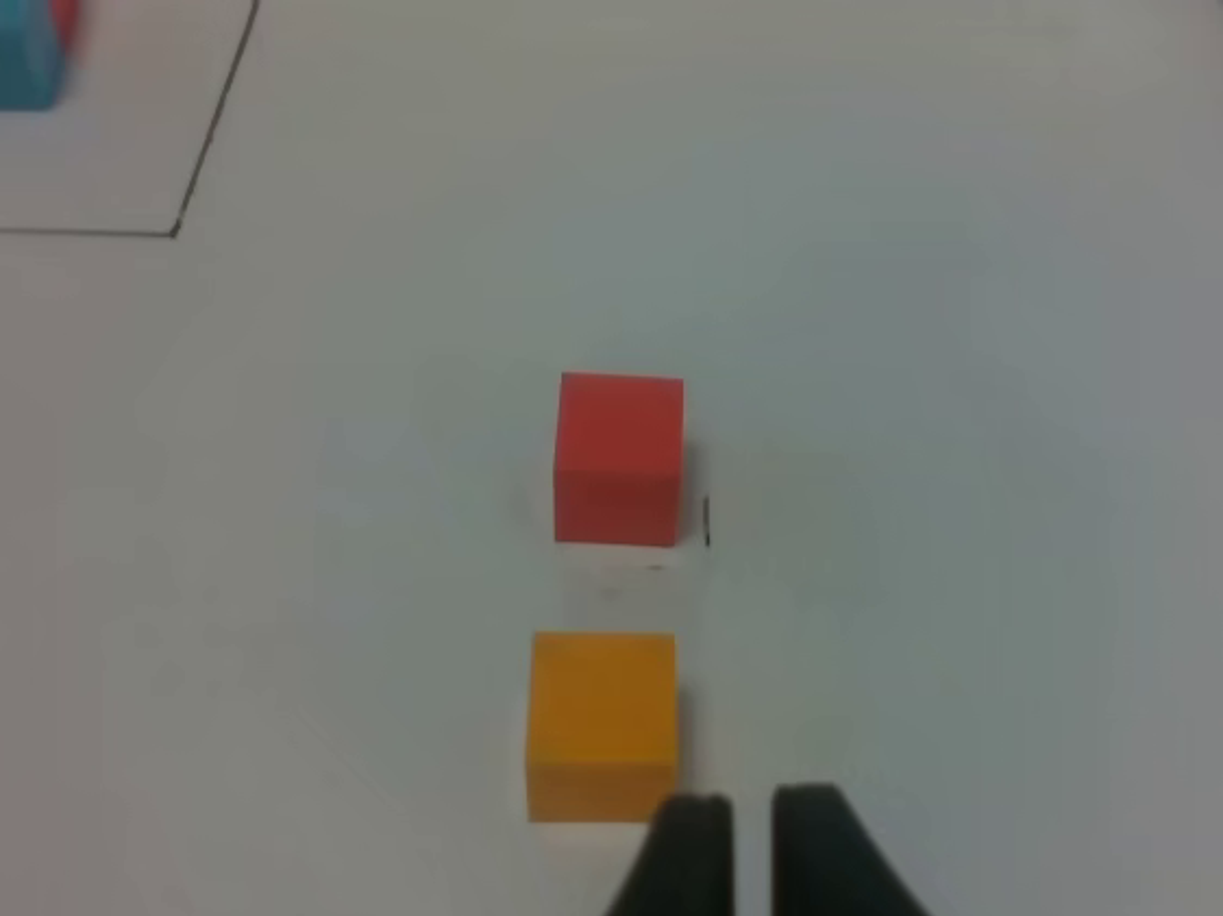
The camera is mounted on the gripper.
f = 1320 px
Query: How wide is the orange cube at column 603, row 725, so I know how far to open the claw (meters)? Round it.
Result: 0.04 metres
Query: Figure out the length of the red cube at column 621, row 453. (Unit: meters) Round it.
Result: 0.05 metres
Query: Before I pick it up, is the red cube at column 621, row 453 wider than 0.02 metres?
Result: yes
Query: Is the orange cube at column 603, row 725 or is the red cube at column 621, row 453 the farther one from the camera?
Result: the red cube
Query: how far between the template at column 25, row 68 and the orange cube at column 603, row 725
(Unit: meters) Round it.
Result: 0.38 metres
